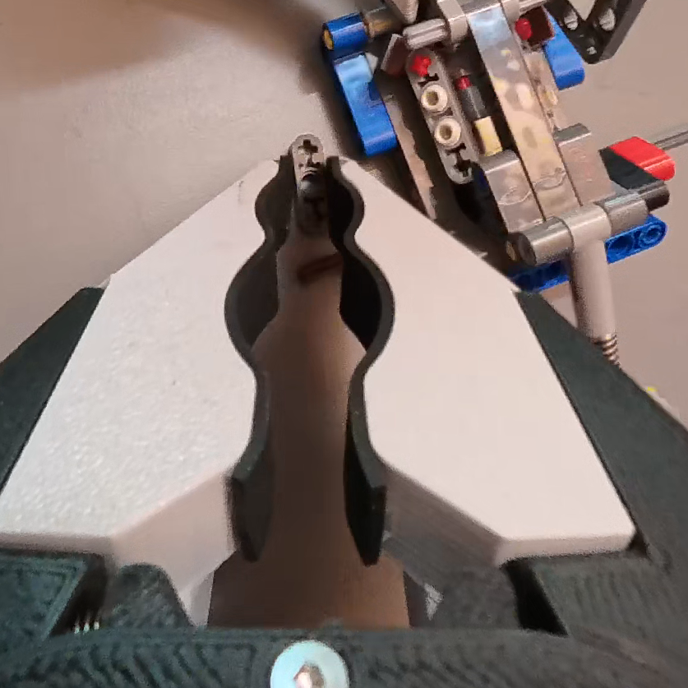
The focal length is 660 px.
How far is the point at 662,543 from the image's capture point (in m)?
0.070

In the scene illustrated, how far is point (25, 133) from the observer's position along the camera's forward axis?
133 mm

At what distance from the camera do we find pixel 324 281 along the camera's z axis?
6.10 inches

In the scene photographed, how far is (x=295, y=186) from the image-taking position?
0.491 feet

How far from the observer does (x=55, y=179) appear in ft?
0.444

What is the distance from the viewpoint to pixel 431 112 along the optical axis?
0.138 meters

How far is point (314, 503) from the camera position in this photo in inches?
6.15

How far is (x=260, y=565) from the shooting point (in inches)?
6.02

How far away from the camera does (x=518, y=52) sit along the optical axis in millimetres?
129
